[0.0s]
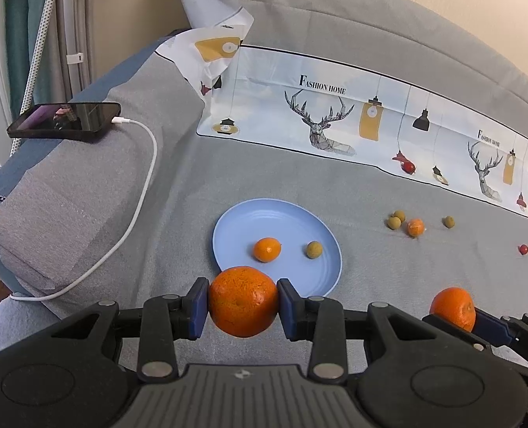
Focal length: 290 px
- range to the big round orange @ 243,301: 124 mm
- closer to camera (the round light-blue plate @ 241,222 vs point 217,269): point 217,269
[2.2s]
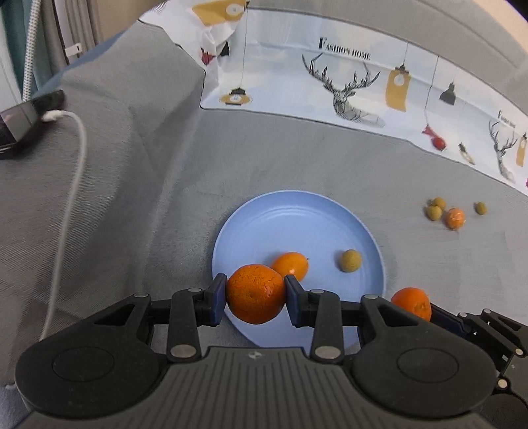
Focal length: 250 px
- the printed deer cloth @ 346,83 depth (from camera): 475 mm
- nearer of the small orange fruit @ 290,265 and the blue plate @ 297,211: the small orange fruit
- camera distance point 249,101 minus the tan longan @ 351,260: 177 mm
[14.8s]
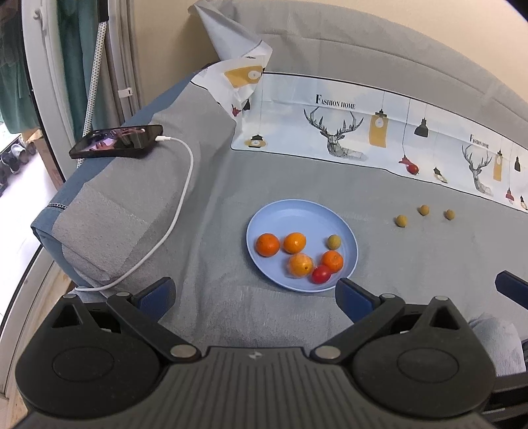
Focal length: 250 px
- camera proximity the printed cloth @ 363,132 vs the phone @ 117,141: the phone
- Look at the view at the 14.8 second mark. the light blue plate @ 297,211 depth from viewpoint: 459 mm
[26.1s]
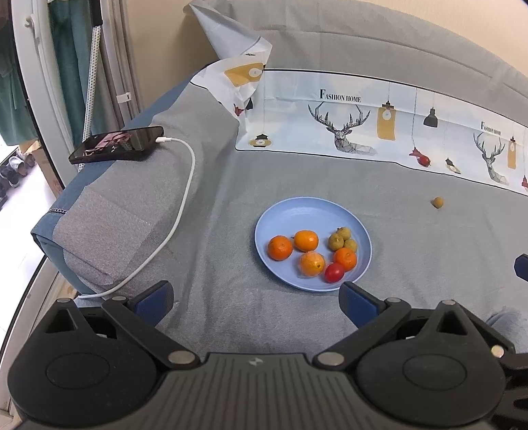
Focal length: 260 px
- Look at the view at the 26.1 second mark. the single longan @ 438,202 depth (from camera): 488 mm
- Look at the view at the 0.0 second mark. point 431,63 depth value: 619 mm
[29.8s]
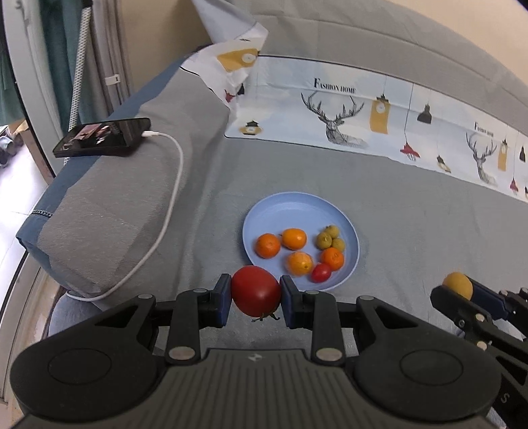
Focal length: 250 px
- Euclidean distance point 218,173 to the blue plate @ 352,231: 283 mm
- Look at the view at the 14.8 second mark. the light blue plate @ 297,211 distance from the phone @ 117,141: 335 mm
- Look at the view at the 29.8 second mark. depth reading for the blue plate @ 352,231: 408 mm
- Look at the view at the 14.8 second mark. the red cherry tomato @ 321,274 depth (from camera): 355 mm
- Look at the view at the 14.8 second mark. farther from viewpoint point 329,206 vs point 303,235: point 329,206
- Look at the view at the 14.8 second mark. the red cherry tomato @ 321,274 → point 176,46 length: 913 mm
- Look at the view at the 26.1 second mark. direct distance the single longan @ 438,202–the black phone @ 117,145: 641 mm
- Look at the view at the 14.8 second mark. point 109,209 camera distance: 237 mm
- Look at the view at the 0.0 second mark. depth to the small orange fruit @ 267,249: 396 mm
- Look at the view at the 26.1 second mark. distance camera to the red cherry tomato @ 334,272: 349 mm
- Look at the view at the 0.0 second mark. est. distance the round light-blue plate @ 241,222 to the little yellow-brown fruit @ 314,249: 118 mm
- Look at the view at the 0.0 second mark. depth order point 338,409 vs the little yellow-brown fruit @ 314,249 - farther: the little yellow-brown fruit @ 314,249
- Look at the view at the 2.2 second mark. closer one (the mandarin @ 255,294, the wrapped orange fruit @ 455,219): the mandarin
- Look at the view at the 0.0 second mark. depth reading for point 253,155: 592 mm
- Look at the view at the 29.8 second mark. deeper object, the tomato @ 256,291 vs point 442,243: point 442,243
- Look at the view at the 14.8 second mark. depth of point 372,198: 524 mm
